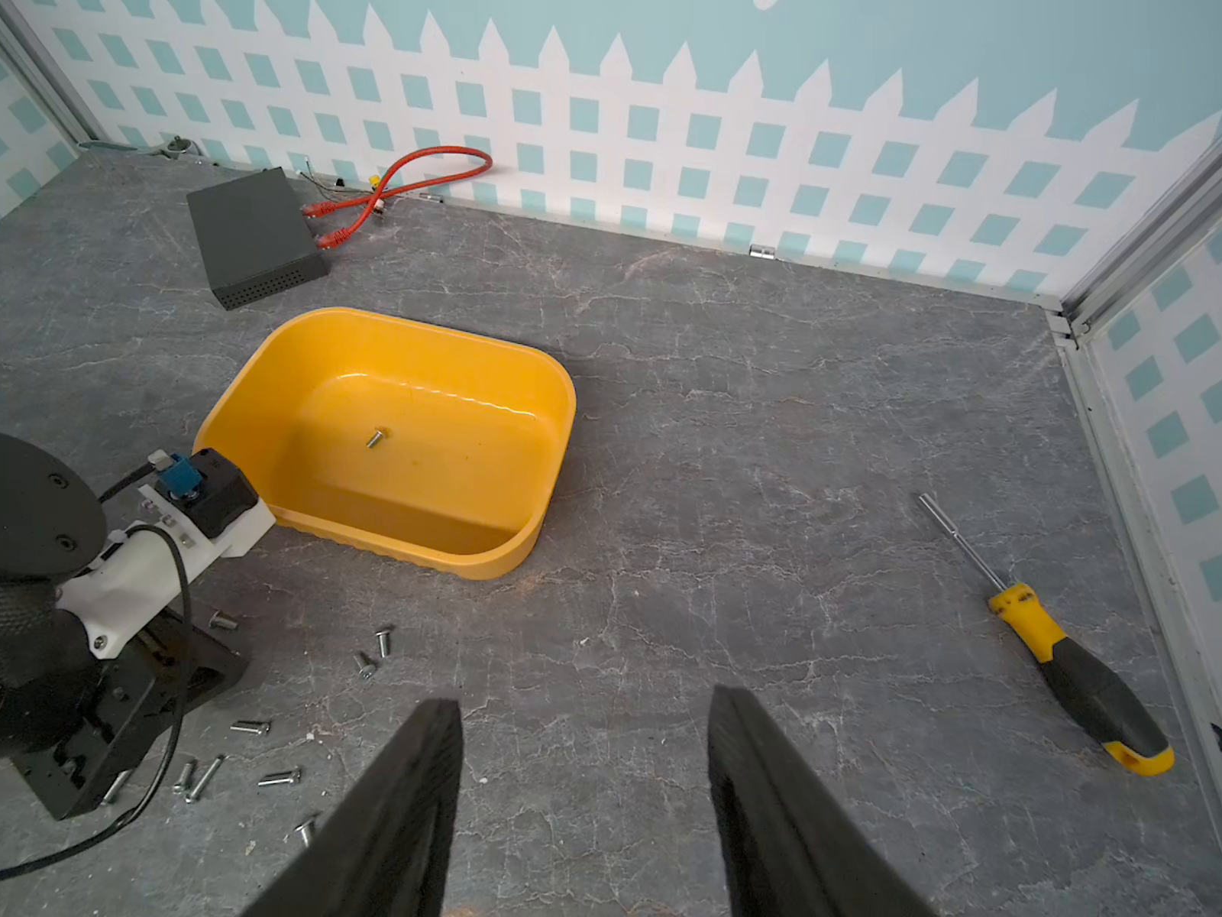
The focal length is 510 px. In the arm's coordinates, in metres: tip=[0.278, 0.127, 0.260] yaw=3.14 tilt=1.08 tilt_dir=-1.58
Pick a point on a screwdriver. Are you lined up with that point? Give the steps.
Screwdriver: pixel (1097, 698)
Where the gripper would land if lowered straight down: (580, 802)
Offset right in the picture ≈ 0.311 m
Offset up in the picture ≈ 0.050 m
Picture right, in the arm's axes = (cos(yaw), sin(yaw)) = (cos(3.14), sin(3.14)) = (-1.000, 0.002)
Picture up, in the arm's axes = (-sin(yaw), cos(yaw)) = (-0.002, -1.000)
Move = offset right × picture right + offset up × picture up = 0.311 × (-1.000, 0.002) + 0.050 × (-0.002, -1.000) = (-0.311, -0.049) m
Goal = tip + move = (0.278, 0.127) + (-0.311, -0.049) = (-0.033, 0.078) m
Distance to move = √((-0.311)² + (-0.049)²) = 0.315 m
Lined up (within 0.02 m)? 0.315 ≥ 0.02, so no
